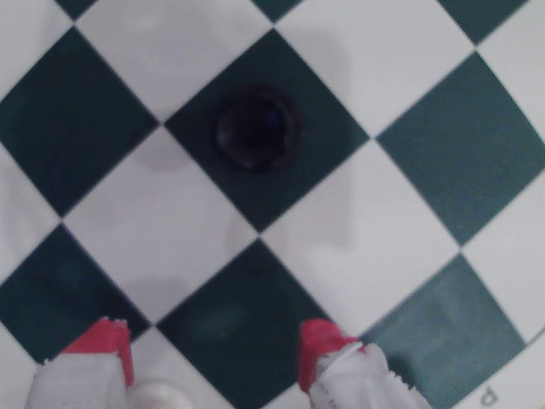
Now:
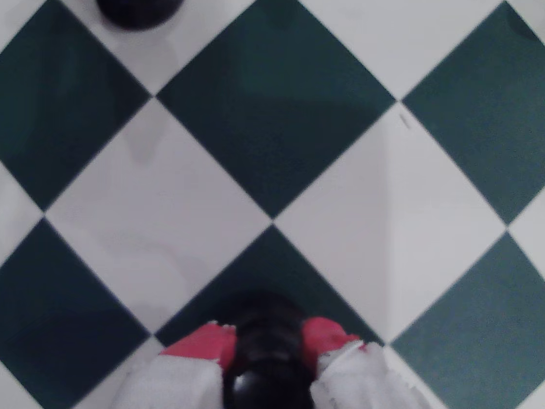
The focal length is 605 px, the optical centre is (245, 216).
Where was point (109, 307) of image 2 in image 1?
[124, 100]
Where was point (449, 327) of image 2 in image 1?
[427, 129]
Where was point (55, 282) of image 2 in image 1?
[77, 81]
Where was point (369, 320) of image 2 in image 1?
[356, 115]
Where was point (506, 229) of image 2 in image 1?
[475, 49]
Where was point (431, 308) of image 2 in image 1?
[411, 109]
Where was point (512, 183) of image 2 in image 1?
[478, 12]
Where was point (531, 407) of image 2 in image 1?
[508, 220]
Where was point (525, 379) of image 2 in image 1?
[500, 190]
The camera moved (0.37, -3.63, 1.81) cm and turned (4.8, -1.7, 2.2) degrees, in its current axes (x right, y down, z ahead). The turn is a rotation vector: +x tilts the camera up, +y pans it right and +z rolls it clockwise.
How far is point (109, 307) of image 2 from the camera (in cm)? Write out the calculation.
Match in image 1: (124, 100)
Lens distortion: small
Without the rotation = (124, 100) rotated by (-4.8, 1.7, -2.2) degrees = (141, 157)
Disparity in y = 157 - 307 = -150 px
Pixels from centre = 157 - 216 = -59 px
Depth = (focal length · move down - pixels from centre · move ahead) / disparity = (605 · (-3.63) - (-59) · 1.81) / (-150) = (-2196.15 - (-106.79)) / (-150) = -2089.36 / (-150) = 13.9 cm
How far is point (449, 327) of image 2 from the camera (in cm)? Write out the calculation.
Match in image 1: (427, 129)
Lens distortion: too large to triangulate
Estimated depth ≈ 12.5 cm
